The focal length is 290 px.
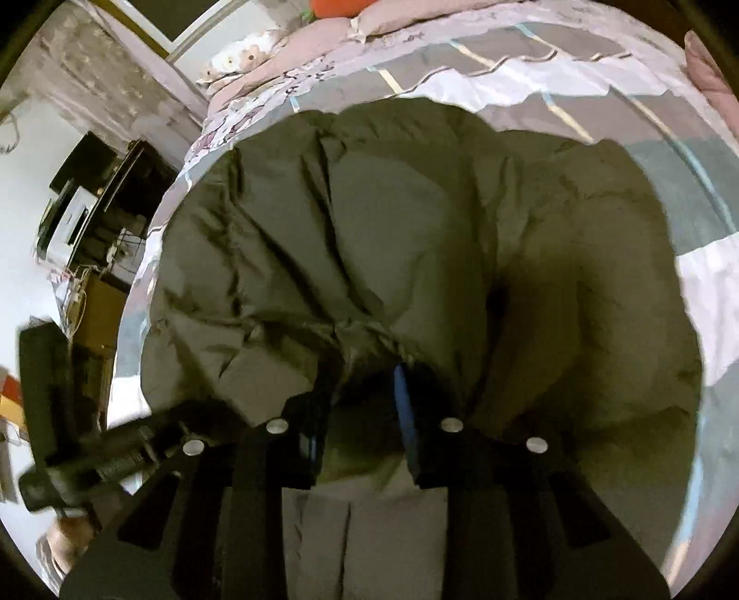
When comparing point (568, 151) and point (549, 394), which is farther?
point (568, 151)

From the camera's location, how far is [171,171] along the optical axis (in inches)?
56.84

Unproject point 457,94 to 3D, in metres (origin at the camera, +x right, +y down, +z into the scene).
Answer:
(0.147, -0.333, 0.347)

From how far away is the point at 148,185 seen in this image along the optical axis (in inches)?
50.36

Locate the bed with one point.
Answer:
[554, 88]

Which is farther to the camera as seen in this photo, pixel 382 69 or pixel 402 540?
pixel 382 69

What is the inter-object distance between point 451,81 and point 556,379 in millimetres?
492

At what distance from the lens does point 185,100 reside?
1022mm

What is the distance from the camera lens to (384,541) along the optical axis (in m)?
0.152

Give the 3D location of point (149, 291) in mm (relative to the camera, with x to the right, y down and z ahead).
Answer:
(-516, -26, 533)

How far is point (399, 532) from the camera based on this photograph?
153 millimetres

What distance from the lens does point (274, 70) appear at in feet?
2.468

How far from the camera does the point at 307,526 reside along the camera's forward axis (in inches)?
6.97

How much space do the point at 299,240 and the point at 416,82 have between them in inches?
18.11

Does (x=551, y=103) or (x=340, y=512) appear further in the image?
(x=551, y=103)

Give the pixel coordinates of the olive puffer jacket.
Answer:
(416, 258)

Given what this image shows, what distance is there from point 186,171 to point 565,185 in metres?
1.013

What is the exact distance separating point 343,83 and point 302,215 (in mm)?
566

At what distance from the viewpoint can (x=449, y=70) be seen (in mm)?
386
